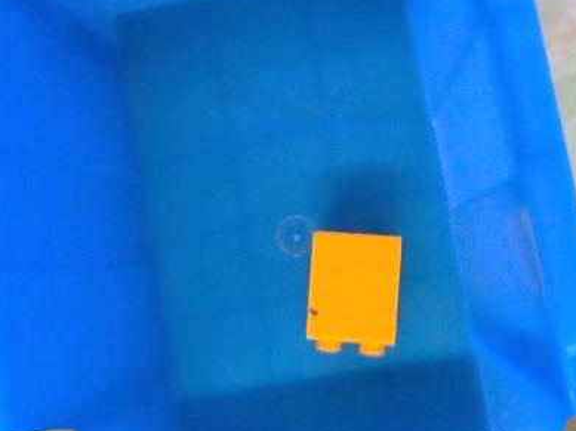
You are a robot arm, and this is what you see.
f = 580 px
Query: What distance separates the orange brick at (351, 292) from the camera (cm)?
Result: 20.4
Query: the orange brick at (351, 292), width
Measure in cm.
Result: 3.2
